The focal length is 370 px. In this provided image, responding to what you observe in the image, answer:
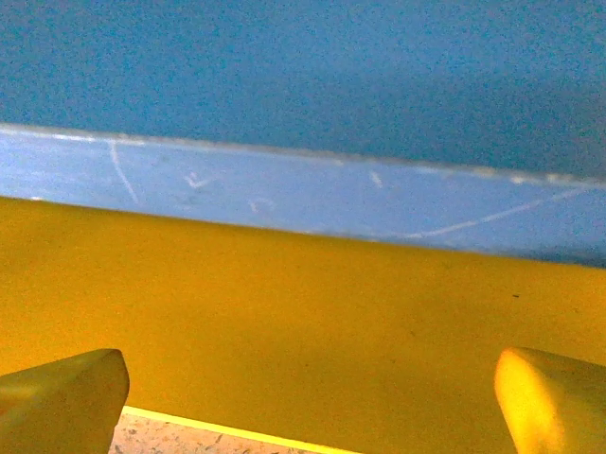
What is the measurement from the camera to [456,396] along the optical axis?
145mm

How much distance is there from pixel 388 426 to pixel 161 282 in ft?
0.399

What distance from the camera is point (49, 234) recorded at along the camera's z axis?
205mm

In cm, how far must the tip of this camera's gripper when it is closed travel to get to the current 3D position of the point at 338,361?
6.7

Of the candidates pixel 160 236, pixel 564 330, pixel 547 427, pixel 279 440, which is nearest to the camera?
pixel 547 427

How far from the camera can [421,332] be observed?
163mm

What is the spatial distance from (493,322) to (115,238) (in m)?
0.196

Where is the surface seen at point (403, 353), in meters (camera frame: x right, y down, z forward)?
(0.042, 0.052, 0.157)

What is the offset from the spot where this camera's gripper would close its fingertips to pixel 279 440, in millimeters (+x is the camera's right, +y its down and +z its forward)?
(-11, 44, 45)

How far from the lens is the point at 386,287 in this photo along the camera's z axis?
0.583 feet

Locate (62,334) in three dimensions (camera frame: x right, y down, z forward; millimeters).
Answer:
(-110, 47, 167)

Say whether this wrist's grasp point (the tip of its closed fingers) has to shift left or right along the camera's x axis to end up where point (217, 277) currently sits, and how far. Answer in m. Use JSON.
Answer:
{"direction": "left", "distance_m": 0.045}

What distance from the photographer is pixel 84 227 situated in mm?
208

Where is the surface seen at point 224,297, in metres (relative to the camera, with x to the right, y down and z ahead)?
(-0.038, 0.032, 0.177)

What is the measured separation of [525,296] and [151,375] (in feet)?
0.562

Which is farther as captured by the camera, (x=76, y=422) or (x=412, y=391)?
(x=412, y=391)

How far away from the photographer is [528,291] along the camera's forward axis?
0.571 ft

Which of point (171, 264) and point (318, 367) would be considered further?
point (171, 264)

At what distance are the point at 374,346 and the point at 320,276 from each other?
0.042m

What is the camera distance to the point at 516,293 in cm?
17.4

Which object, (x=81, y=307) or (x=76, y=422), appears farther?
(x=81, y=307)

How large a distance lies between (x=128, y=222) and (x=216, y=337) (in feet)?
0.301

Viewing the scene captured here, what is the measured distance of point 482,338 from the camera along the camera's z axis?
16.1cm

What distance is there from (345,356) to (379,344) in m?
0.016

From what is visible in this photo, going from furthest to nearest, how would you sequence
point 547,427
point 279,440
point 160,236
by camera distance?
point 160,236
point 279,440
point 547,427

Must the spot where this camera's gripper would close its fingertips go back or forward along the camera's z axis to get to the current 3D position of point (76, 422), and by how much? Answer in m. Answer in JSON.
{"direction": "back", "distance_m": 0.018}

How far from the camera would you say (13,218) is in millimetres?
213
